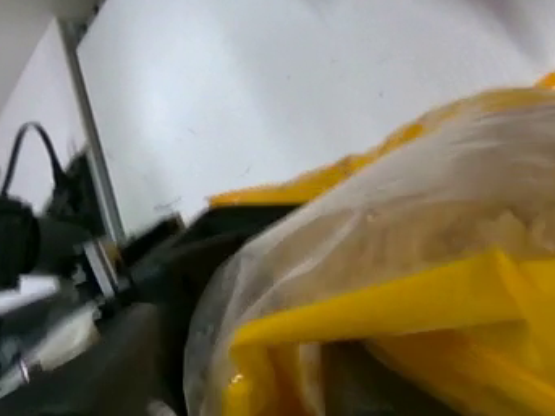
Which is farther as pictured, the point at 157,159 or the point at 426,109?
the point at 157,159

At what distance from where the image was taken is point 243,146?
1.594ft

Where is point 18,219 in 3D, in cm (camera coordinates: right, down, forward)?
(-22.1, 1.0, 53.5)

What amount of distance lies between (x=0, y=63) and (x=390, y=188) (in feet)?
2.497

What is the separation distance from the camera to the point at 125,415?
0.094 meters

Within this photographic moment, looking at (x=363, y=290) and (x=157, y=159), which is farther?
(x=157, y=159)

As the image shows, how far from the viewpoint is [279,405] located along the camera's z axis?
0.122 meters

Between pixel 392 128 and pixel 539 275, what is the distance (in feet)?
0.967

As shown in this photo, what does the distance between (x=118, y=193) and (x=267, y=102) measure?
21.4 centimetres

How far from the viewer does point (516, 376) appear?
4.03 inches

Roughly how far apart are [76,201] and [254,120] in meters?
0.268

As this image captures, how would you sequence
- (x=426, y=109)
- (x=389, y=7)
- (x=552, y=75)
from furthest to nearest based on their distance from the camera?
(x=389, y=7)
(x=426, y=109)
(x=552, y=75)

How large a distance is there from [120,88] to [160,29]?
7.9cm

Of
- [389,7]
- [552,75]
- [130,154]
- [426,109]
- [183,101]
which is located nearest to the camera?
[552,75]

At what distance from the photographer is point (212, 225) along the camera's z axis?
0.688 feet

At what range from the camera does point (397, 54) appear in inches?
15.42

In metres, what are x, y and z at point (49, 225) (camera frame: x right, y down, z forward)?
(-0.214, 0.017, 0.591)

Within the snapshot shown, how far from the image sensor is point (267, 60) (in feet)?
1.568

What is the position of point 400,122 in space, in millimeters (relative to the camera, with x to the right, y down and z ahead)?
(73, -51, 384)

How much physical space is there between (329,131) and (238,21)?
5.65 inches

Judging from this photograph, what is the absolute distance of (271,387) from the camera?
0.398 ft

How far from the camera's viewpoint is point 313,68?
442 mm

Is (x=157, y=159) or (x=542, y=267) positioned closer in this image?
(x=542, y=267)
